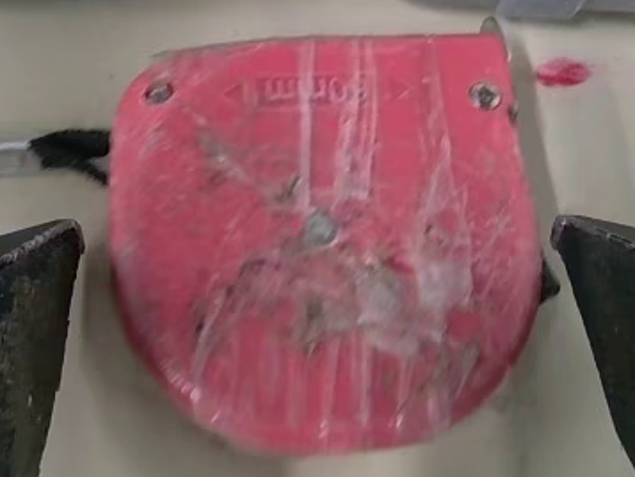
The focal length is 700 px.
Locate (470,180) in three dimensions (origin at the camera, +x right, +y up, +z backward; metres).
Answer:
(0.020, 0.008, -0.095)

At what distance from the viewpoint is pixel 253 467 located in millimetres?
98

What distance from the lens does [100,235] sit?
106 mm

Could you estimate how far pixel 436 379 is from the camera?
91mm

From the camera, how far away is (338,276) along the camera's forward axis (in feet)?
0.292

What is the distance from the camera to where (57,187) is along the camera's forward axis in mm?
107

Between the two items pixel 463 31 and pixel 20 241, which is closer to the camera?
pixel 20 241

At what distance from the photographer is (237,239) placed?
0.089 meters

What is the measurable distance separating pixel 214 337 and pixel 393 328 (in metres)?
0.023

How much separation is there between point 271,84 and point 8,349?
0.048 m

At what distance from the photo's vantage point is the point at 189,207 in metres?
0.089

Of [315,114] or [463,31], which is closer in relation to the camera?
[315,114]

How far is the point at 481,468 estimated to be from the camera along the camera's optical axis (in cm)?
10.1

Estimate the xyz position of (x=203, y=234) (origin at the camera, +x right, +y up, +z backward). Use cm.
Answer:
(-1.5, 0.1, -8.9)

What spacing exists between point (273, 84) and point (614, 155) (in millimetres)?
62

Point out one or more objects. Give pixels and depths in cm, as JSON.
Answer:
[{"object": "red tape measure", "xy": [322, 244], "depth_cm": 9.0}]

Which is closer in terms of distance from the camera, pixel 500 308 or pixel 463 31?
pixel 500 308

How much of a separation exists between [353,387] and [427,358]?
0.034 ft
